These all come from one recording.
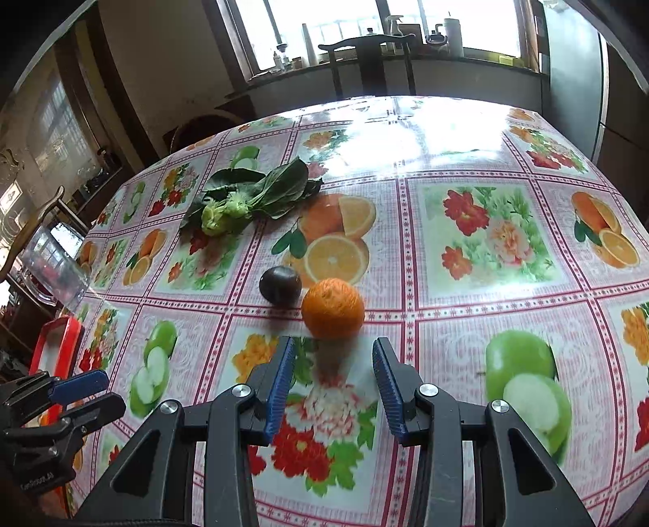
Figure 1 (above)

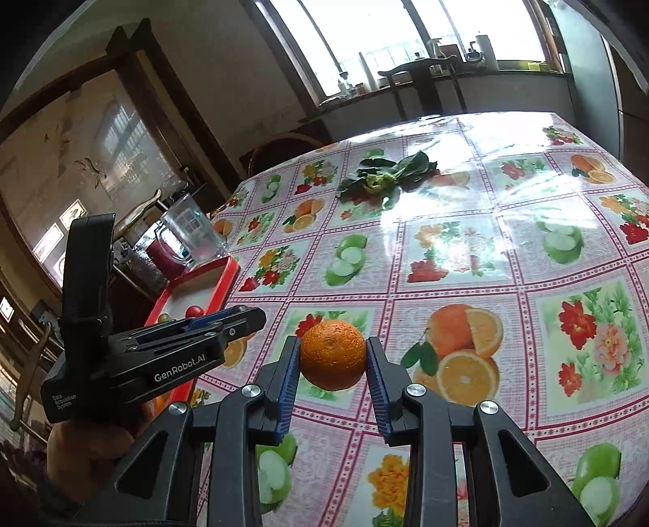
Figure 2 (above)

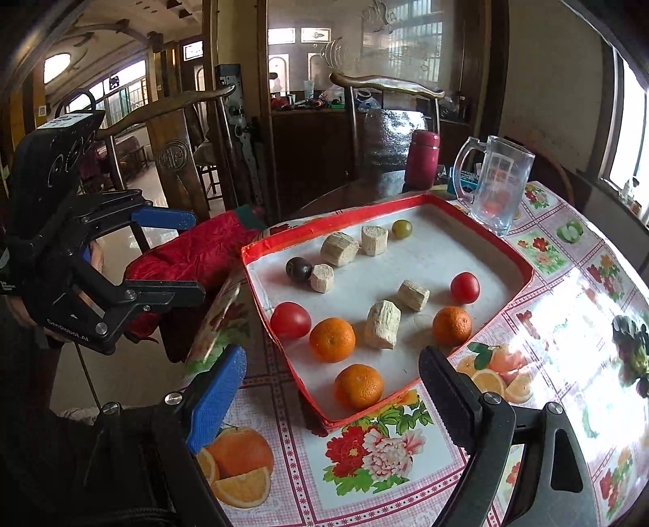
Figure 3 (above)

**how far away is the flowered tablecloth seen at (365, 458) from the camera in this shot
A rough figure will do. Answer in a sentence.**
The estimated depth of the flowered tablecloth seen at (365, 458) from the camera is 6 inches.

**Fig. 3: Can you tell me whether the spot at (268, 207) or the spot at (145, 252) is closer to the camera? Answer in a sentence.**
Out of the spot at (268, 207) and the spot at (145, 252), closest to the camera is the spot at (145, 252).

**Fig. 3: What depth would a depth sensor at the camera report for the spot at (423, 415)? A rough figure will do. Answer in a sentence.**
Along the camera's viewing axis, the spot at (423, 415) is 6 inches out.

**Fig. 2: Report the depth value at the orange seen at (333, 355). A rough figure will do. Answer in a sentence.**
The estimated depth of the orange seen at (333, 355) from the camera is 4 inches.

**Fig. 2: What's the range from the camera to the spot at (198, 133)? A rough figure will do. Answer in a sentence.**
In camera coordinates, the spot at (198, 133) has a depth of 58 inches.

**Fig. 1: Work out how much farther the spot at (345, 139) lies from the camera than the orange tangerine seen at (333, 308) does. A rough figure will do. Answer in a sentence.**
The depth offset of the spot at (345, 139) relative to the orange tangerine seen at (333, 308) is 5 inches.

